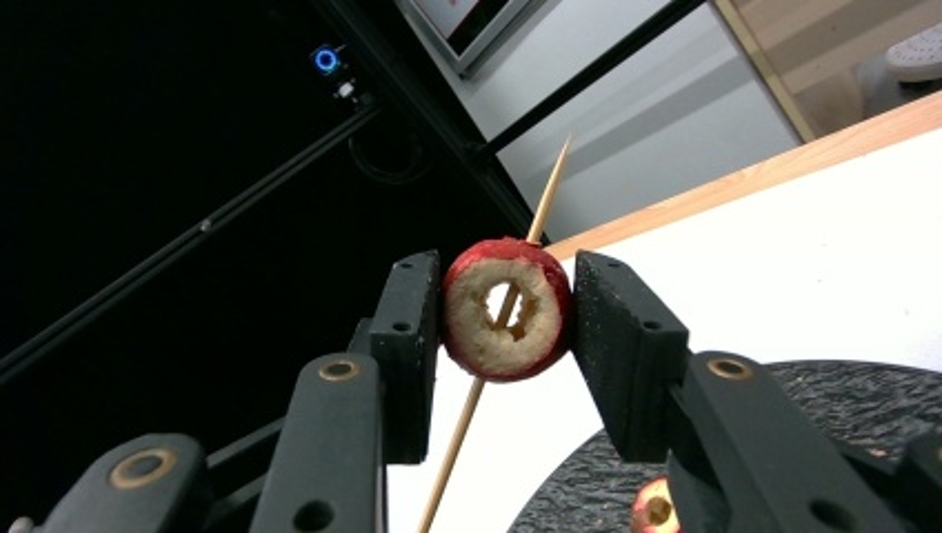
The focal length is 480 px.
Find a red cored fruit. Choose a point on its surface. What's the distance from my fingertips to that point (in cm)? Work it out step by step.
Where the fingertips would meet: at (508, 294), depth: about 11.2 cm
Red cored fruit: at (505, 354), depth: about 9.6 cm
Ahead = object depth - fingertip depth = 9.6 - 11.2 = -1.6 cm
Right of the fingertips: about -0.2 cm
Down from the fingertips: about 1.1 cm
Straight-line distance = sqrt(ahead^2 + right^2 + down^2) = sqrt((-1.6)^2 + (-0.2)^2 + 1.1^2) = 2.0 cm
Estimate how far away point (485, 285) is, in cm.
9.6
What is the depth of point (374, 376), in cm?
6.9
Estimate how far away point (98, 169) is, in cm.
100.0
